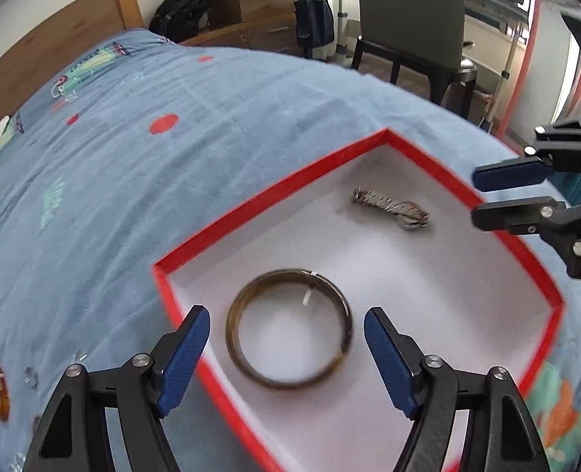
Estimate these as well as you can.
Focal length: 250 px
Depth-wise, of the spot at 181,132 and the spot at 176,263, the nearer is the spot at 176,263.
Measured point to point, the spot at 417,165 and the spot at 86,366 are three hundred fifteen millimetres apart.
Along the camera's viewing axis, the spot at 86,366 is one hundred twenty-eight millimetres out.
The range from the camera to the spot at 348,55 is one thousand four hundred twenty-eight millimetres.
